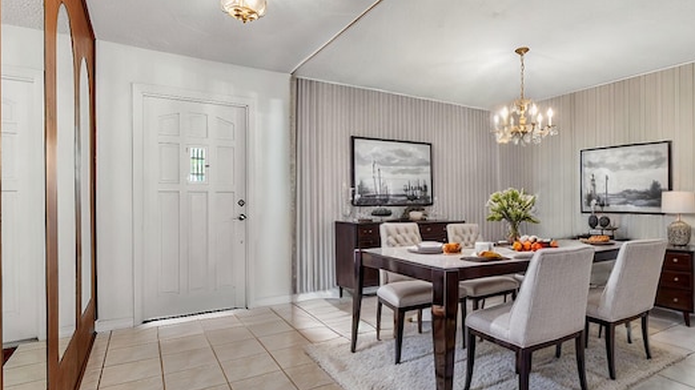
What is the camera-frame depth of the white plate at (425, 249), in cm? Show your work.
Opposite edges: (407, 248), (443, 248)
Actual span across the line of sight: about 25.8 cm
Span in the image = 443 - 407 = 36 px
Focal length: about 400 px
Depth = focal length * actual span / span in the image = 400 * 25.8 / 36 = 286.7 cm
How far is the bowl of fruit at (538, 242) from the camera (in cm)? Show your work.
Opposite edges: (511, 243), (558, 243)
Actual span across the line of sight: about 34.3 cm
Span in the image = 558 - 511 = 47 px
Depth = focal length * actual span / span in the image = 400 * 34.3 / 47 = 291.9 cm
